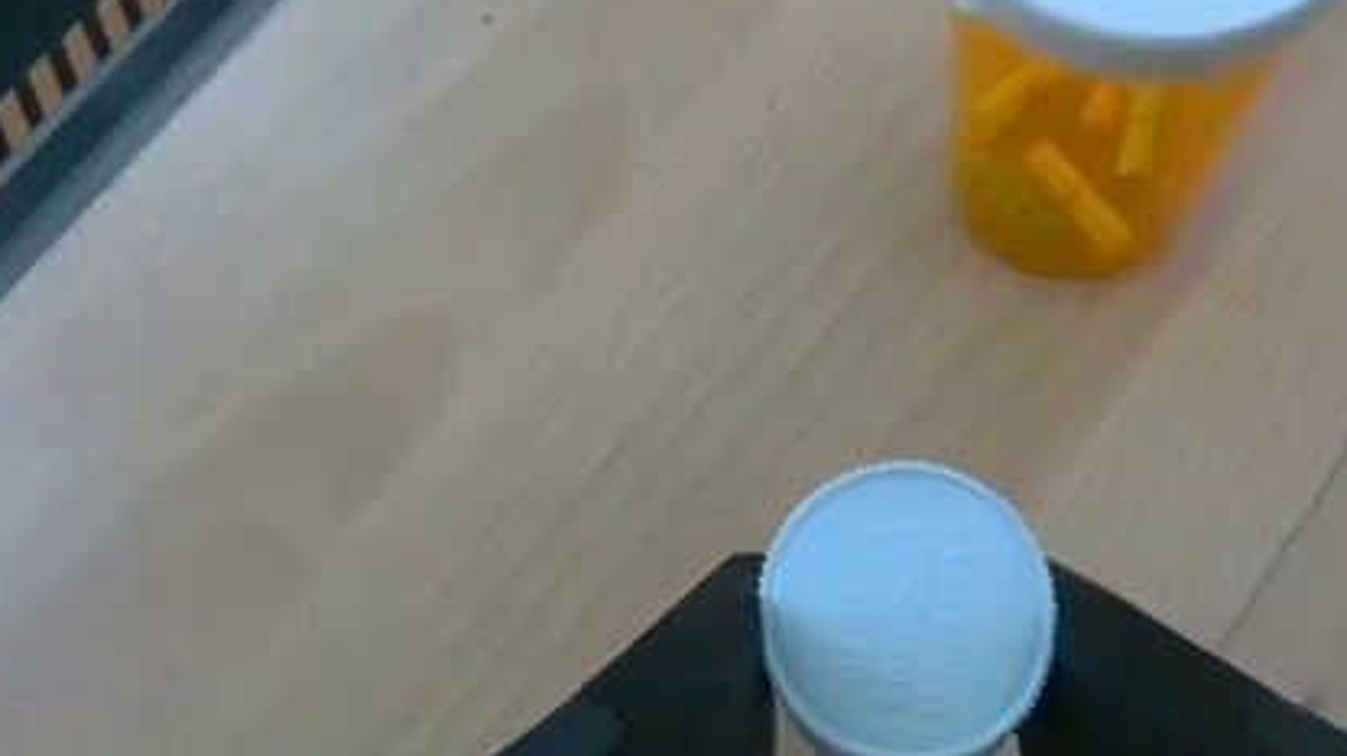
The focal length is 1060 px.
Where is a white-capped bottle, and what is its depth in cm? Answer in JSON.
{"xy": [910, 624], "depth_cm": 8.8}
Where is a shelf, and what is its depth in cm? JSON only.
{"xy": [404, 313], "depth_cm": 17.4}
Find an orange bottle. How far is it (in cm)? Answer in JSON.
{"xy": [1131, 21], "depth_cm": 9.5}
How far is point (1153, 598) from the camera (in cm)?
14.9
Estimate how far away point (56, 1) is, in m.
1.399
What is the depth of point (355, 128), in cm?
18.3
